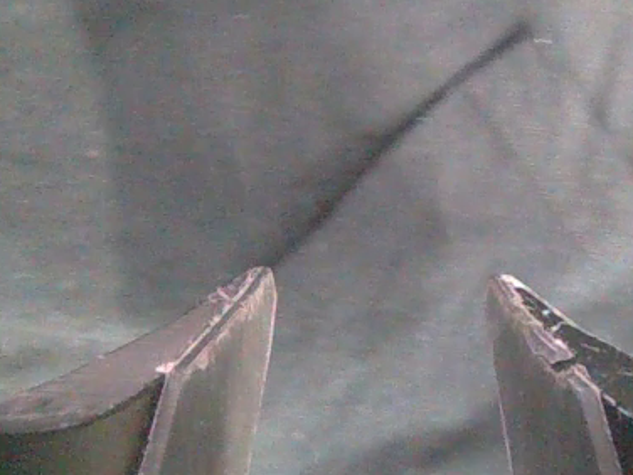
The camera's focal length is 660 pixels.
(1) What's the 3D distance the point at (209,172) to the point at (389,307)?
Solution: 6.2 cm
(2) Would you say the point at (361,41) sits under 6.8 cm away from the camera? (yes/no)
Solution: No
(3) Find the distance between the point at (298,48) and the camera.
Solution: It's about 15.1 cm away.
